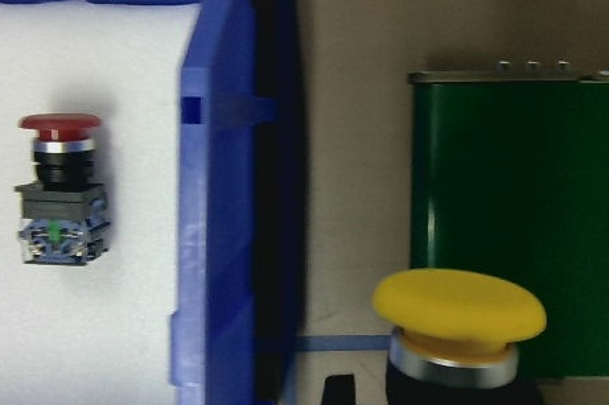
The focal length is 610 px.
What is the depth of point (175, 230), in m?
0.35
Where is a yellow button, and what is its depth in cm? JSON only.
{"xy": [485, 311], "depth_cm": 13.8}
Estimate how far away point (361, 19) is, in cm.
36.0
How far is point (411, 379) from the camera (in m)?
0.13
